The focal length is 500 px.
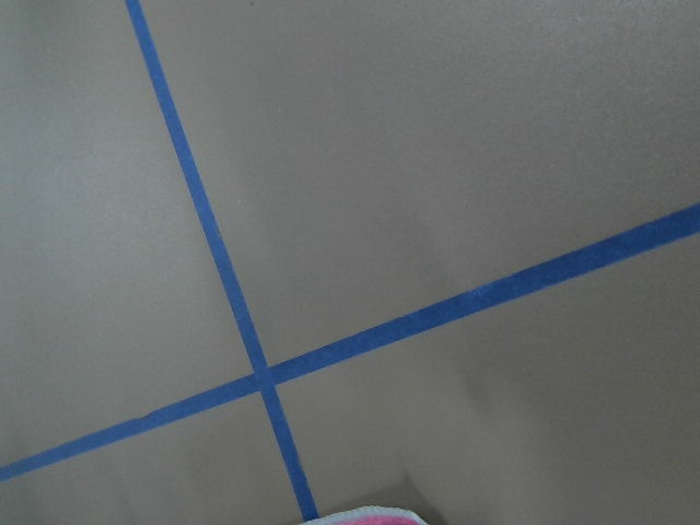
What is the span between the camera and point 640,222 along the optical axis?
195 millimetres

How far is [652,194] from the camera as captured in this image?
193 millimetres

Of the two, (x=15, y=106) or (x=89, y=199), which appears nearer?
(x=89, y=199)

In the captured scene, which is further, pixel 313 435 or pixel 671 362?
pixel 313 435

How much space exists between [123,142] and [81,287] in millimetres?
99

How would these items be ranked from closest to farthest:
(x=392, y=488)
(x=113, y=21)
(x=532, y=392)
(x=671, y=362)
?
(x=671, y=362), (x=532, y=392), (x=392, y=488), (x=113, y=21)

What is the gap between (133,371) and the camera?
31.3 centimetres

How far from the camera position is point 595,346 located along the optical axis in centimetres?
20.3

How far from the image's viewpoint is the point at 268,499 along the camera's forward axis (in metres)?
0.273

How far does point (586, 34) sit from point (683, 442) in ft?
0.536

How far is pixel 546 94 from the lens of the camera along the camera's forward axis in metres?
0.208

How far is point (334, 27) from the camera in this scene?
24.8 centimetres

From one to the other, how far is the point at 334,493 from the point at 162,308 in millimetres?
145

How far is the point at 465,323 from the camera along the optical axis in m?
0.225

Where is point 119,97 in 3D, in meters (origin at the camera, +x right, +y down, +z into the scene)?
(-0.143, -0.101, 0.312)

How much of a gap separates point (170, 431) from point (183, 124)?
182mm

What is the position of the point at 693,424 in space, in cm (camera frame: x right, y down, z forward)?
(13.0, 6.2, 18.9)

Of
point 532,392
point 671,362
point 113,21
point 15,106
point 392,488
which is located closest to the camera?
point 671,362

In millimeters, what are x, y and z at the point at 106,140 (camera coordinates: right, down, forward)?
(-153, -76, 318)

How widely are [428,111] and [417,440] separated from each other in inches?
6.00

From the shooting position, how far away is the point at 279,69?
10.33 inches

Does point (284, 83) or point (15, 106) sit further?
point (15, 106)

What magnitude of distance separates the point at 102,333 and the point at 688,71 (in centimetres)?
33.8
